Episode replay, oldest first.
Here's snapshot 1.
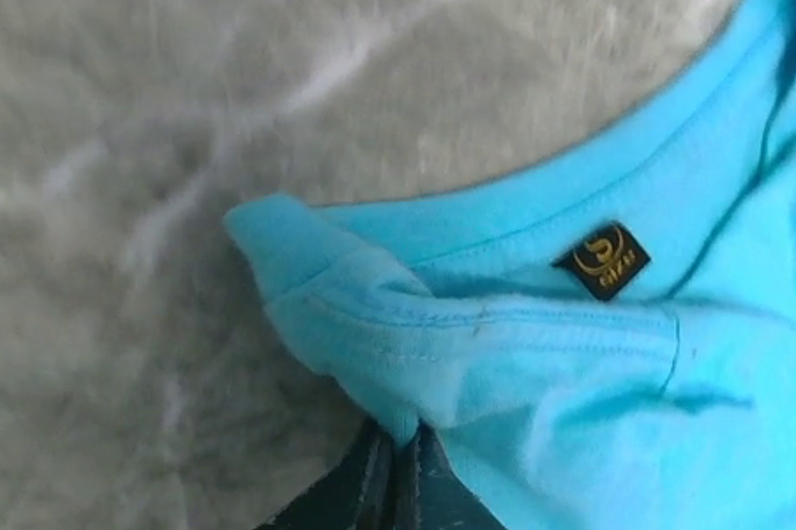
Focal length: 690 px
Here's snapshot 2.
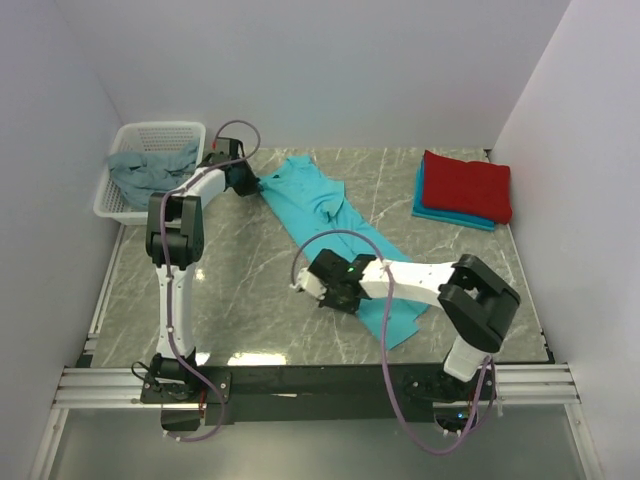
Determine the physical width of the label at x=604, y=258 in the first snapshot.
1.7 centimeters
